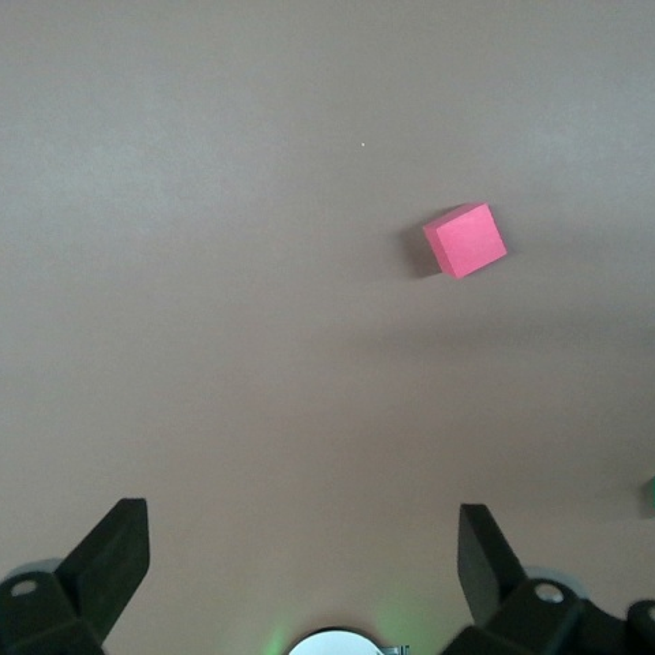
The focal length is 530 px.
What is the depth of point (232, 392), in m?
0.64
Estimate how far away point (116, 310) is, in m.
0.61
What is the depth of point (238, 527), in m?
0.68
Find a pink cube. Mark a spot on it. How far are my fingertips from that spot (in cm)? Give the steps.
Where the fingertips would meet: pixel (304, 533), depth ~ 16.4 cm
Pink cube: pixel (464, 238), depth ~ 55.1 cm
Ahead = object depth - fingertip depth = 55.1 - 16.4 = 38.7 cm
Right of the fingertips ~ 14.3 cm
Down from the fingertips ~ -16.2 cm
Straight-line distance = sqrt(ahead**2 + right**2 + down**2) = sqrt(38.7**2 + 14.3**2 + (-16.2)**2) = 44.3 cm
